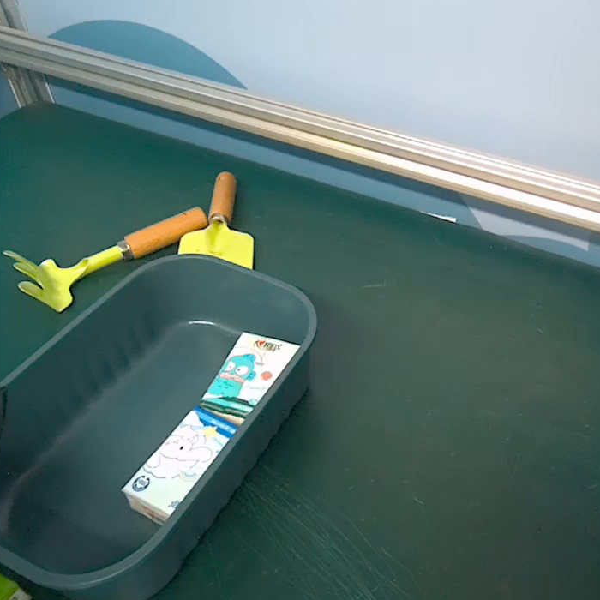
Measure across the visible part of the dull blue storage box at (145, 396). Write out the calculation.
Physical size: about 25.4 cm
Edges: (19, 577), (238, 265)
Size in pixels = sqrt((238 - 19)^2 + (577 - 265)^2) = 381 px
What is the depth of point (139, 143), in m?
0.748
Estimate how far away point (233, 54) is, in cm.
65.8
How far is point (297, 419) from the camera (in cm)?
45.5
